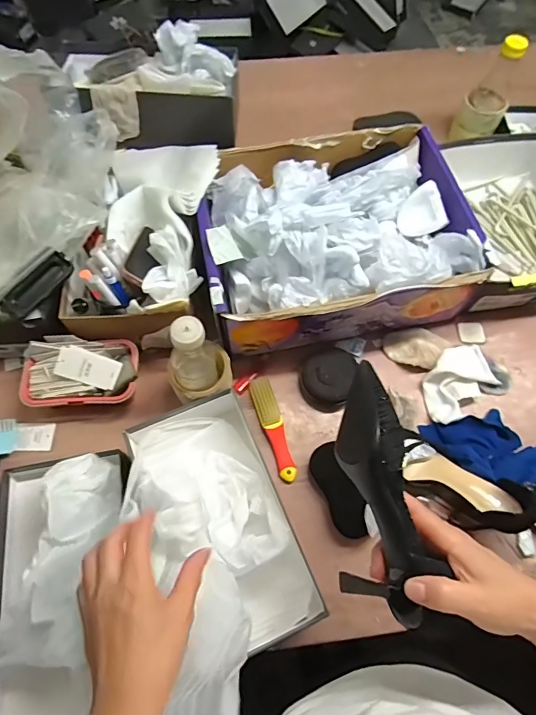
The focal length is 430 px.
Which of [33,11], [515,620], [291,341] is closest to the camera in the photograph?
[515,620]

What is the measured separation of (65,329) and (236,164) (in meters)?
0.386

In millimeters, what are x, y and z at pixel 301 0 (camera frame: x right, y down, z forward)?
(151, -1598, 1930)

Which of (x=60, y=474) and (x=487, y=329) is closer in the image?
(x=60, y=474)

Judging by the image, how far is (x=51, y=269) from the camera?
24.69 inches

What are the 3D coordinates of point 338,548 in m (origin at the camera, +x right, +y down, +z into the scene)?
(0.095, 0.258, 0.581)

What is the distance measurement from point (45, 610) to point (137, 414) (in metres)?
0.283

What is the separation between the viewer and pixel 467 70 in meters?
1.007

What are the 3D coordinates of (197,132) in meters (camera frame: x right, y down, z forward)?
(-0.119, -0.378, 0.725)

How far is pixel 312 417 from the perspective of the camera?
0.664 metres

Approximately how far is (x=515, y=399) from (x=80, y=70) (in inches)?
35.19

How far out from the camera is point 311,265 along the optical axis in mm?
637

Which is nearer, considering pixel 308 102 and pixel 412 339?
pixel 412 339

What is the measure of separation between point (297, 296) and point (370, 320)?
0.138 metres

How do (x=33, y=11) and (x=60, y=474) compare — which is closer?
(x=60, y=474)

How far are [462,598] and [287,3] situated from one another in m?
2.373

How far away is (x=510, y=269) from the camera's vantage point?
752 mm

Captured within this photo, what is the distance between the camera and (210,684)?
40.5cm

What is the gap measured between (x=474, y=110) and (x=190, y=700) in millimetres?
1016

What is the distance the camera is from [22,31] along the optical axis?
2114mm

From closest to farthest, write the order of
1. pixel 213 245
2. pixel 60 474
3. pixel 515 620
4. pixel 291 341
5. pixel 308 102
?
pixel 515 620 → pixel 60 474 → pixel 213 245 → pixel 291 341 → pixel 308 102

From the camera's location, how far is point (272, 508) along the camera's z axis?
0.534 metres

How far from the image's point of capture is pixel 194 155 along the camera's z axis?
2.194ft
